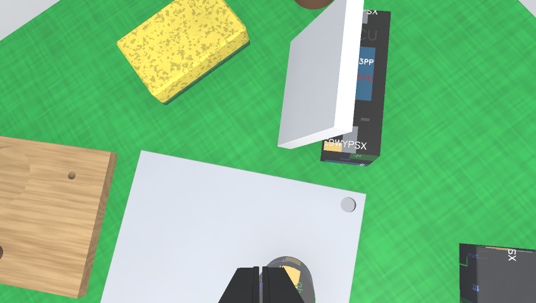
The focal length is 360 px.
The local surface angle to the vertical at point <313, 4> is 0°.
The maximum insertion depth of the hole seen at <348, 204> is 0.8 centimeters.
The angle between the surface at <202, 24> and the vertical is 90°.
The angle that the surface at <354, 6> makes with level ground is 27°.
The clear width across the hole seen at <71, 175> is 0.7 centimeters.
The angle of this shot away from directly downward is 12°.
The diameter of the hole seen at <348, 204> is 1.2 centimeters.
